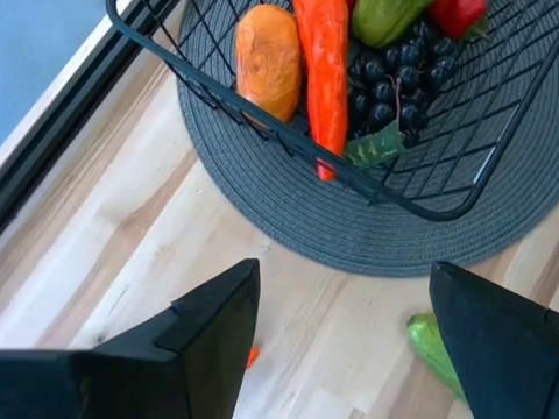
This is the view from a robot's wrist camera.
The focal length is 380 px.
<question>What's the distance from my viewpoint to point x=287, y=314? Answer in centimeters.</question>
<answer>29.5</answer>
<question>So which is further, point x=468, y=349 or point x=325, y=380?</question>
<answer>point x=325, y=380</answer>
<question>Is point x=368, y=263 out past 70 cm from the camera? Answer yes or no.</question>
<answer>No.</answer>
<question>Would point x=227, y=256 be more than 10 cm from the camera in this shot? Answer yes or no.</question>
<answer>Yes.</answer>
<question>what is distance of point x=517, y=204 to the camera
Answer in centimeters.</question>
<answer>29.7</answer>
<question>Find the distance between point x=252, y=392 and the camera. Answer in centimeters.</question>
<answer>28.8</answer>
